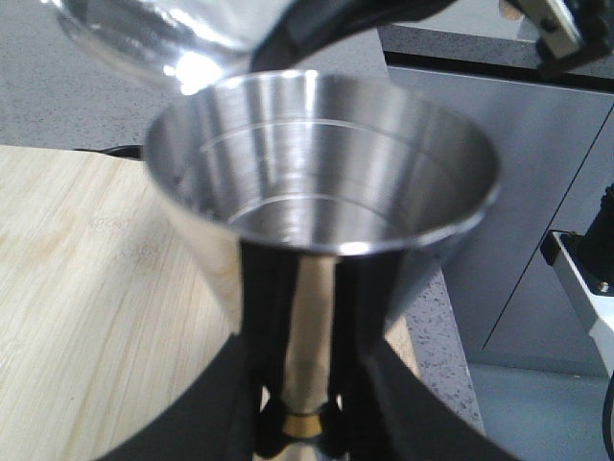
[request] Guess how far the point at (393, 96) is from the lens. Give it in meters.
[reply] It's 0.11m away.
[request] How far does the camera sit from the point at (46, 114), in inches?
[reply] The point at (46, 114) sits about 15in away.
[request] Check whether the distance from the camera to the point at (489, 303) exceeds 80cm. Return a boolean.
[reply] True
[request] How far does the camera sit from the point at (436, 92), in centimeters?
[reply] About 76cm from the camera.
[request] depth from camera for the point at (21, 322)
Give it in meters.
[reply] It's roughly 0.20m from the lens.
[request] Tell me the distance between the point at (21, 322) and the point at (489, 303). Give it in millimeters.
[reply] Just about 1029mm.
